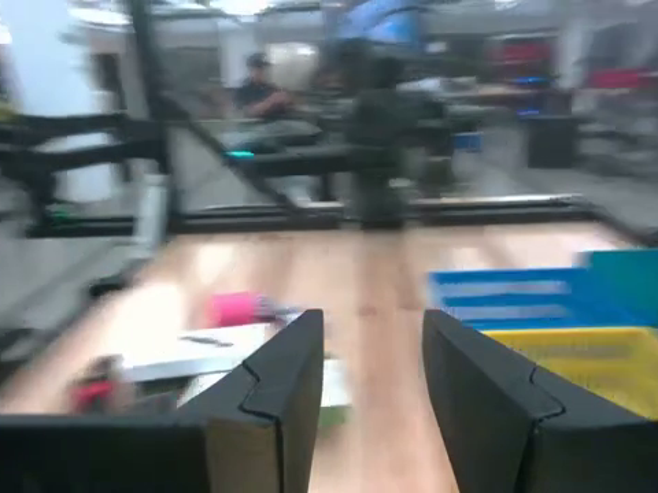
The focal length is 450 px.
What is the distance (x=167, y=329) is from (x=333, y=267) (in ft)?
0.765

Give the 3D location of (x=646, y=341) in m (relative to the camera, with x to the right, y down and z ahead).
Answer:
(0.237, 0.071, 0.327)

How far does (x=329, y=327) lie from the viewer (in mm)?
469

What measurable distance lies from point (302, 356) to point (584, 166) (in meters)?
3.971

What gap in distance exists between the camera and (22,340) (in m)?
0.444

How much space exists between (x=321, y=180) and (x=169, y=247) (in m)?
0.552

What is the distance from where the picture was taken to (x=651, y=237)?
0.607 meters

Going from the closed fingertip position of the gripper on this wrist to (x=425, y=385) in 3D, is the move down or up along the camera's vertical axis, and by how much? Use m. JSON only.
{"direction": "down", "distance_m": 0.099}

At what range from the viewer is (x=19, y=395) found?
0.385 m

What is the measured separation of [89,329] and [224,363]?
208 mm

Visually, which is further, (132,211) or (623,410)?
(132,211)

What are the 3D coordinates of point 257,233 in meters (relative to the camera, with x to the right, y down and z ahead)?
(-0.124, -0.022, 0.766)

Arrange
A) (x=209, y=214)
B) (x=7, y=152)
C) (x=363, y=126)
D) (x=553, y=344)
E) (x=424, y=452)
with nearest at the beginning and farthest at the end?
(x=424, y=452), (x=553, y=344), (x=363, y=126), (x=7, y=152), (x=209, y=214)

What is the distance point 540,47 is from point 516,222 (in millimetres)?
3457

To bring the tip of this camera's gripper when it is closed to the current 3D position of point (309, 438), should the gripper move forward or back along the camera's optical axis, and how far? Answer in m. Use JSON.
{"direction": "back", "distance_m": 0.026}

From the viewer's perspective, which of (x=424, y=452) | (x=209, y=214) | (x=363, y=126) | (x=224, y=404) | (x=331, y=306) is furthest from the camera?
(x=209, y=214)

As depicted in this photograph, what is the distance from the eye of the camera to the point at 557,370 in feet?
1.116

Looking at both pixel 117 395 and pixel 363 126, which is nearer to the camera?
pixel 117 395

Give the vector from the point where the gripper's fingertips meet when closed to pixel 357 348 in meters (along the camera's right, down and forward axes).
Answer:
(0.016, 0.080, 0.322)

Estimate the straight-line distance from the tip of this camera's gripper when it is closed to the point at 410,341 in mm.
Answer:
344

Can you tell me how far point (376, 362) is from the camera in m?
0.408

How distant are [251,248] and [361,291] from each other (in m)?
0.227

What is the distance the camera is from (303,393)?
7.4cm

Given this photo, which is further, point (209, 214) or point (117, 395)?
point (209, 214)

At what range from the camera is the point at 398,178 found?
0.742 metres

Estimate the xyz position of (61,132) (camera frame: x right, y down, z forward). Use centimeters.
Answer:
(-48.2, -20.6, 79.4)

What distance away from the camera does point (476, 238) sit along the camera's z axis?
2.267ft
